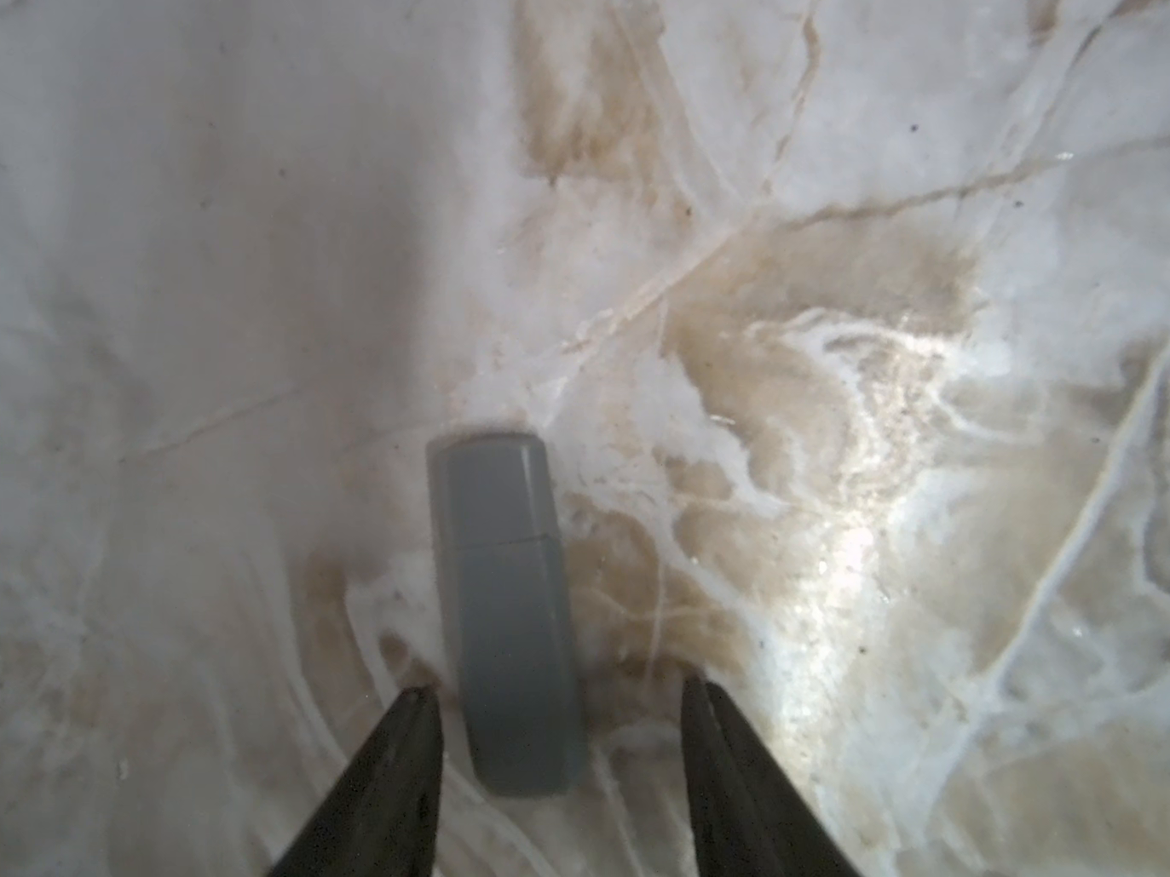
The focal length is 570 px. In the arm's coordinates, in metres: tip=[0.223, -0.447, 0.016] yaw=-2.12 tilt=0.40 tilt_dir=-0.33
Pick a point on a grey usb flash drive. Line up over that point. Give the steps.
Grey usb flash drive: pixel (508, 610)
Spot straight below the gripper: (566, 706)
Error right in the image ≈ -0.009 m
Error up in the image ≈ 0.018 m
Image right, in the arm's axes = (cos(yaw), sin(yaw)) = (cos(-2.12), sin(-2.12)) = (-0.522, -0.853)
Image up, in the arm's axes = (-sin(yaw), cos(yaw)) = (0.853, -0.522)
Move = error right · image right + error up · image up = -0.009 · (-0.522, -0.853) + 0.018 · (0.853, -0.522) = (0.020, -0.002) m
Target = tip + move = (0.223, -0.447) + (0.020, -0.002) = (0.243, -0.449) m
Distance to move = √(0.020² + (-0.002)²) = 0.02010 m
Lined up already (within 0.02 m)? 0.02010 ≥ 0.02, so no
